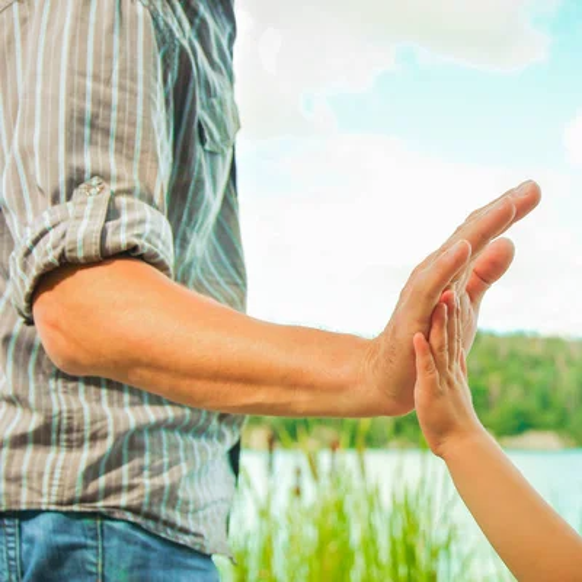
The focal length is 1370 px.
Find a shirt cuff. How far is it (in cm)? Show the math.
Location: (88, 237)
Edges: (9, 265), (163, 214)
Size in the image = √((163 - 9)² + (265 - 214)²) = 162 px
Real size ≈ 13.5 cm
Distance from the camera = focal length × real size / size in the image = 1370 × 13.5 / 162 = 114.2 cm
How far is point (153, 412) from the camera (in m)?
1.279
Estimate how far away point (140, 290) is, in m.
1.121
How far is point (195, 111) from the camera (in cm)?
133.0
